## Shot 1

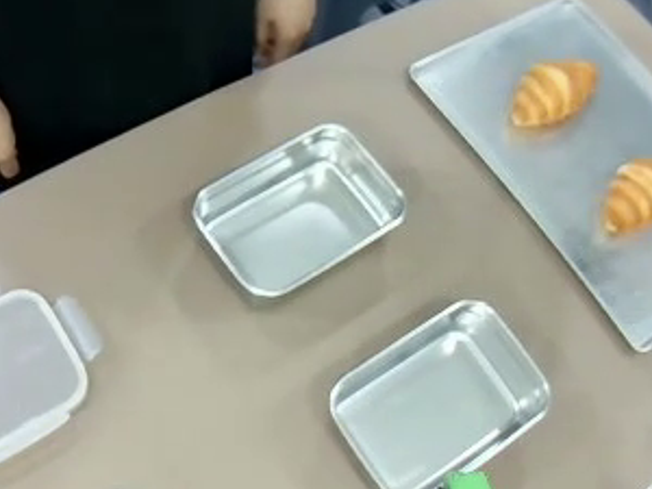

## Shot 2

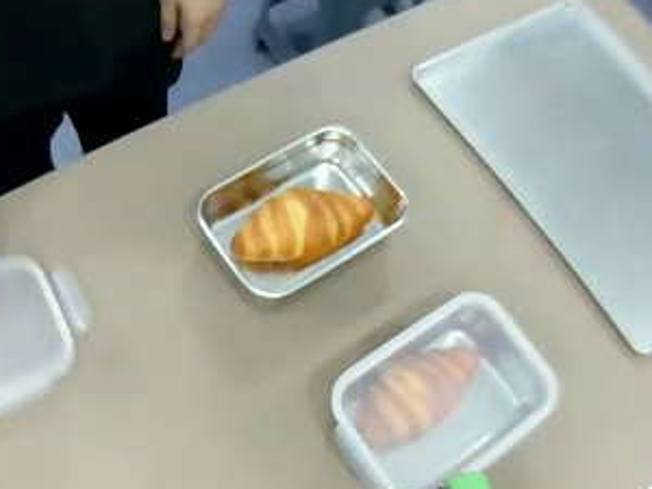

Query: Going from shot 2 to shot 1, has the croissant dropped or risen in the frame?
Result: risen
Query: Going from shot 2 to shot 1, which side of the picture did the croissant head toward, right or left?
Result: right
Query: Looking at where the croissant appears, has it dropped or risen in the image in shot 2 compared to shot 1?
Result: dropped
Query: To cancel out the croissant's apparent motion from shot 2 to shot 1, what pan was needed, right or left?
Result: right
